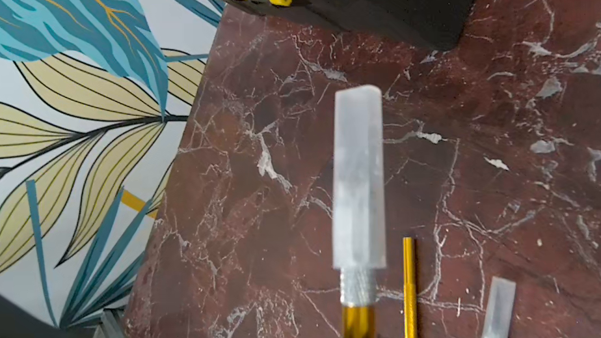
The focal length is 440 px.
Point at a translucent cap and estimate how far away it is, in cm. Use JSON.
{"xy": [356, 126], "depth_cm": 9.6}
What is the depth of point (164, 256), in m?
0.54
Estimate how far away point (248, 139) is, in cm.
47.2
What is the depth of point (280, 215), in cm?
39.4
